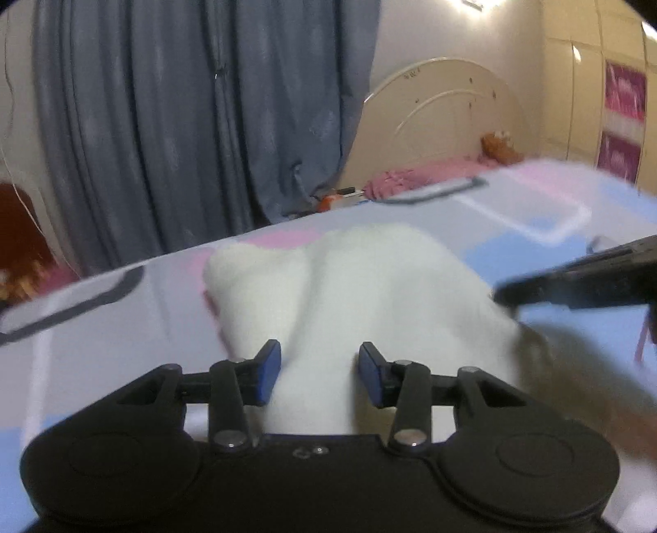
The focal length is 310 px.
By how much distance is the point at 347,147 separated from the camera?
1170mm

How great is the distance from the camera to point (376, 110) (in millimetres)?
1225

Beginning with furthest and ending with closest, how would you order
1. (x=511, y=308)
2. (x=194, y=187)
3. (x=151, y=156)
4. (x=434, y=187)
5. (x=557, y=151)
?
(x=557, y=151), (x=194, y=187), (x=151, y=156), (x=434, y=187), (x=511, y=308)

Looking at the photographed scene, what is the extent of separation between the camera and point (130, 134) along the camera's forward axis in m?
0.81

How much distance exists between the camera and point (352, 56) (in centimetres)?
96.6

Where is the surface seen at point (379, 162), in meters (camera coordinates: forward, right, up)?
(1.375, 0.283, 0.573)

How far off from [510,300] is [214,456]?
0.20 meters

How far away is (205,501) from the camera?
0.04 metres

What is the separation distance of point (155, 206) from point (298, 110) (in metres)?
0.64

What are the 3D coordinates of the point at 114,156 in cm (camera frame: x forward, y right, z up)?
(81.6, -70.5, 43.2)

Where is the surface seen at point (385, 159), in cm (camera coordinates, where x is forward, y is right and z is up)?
(138.0, 31.4, 59.2)

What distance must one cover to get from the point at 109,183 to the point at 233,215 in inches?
20.40

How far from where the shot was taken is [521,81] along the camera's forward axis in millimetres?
1480

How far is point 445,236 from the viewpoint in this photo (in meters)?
0.33

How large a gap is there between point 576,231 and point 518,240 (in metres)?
0.15

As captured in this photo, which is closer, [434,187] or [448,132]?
[434,187]

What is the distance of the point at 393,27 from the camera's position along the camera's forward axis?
101.7cm

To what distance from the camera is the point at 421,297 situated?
0.18 m

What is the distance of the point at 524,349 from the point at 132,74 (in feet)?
3.91

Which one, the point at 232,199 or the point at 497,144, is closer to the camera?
the point at 232,199

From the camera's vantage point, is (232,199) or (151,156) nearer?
(151,156)

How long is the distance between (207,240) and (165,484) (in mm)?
1260

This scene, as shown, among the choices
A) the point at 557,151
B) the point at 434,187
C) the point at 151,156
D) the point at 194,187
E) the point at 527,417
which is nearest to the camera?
the point at 527,417
